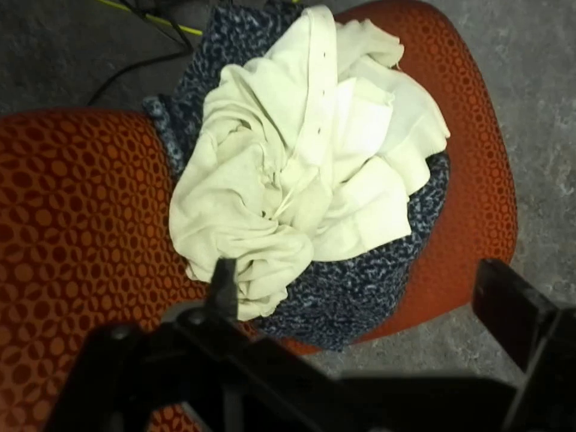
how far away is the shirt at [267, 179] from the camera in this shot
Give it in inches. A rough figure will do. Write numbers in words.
nineteen inches

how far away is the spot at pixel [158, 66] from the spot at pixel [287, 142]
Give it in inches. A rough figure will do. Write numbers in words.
thirty-two inches

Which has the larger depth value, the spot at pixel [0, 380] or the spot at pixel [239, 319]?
the spot at pixel [239, 319]

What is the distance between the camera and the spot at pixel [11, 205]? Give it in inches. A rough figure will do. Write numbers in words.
eleven inches

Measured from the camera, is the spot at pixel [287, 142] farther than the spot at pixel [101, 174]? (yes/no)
yes

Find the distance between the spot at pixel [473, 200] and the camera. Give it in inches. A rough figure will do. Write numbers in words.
twenty-seven inches

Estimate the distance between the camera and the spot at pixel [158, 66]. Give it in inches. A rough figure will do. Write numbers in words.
forty-five inches

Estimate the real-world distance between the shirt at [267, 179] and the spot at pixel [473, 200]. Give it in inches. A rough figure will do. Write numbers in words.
fourteen inches

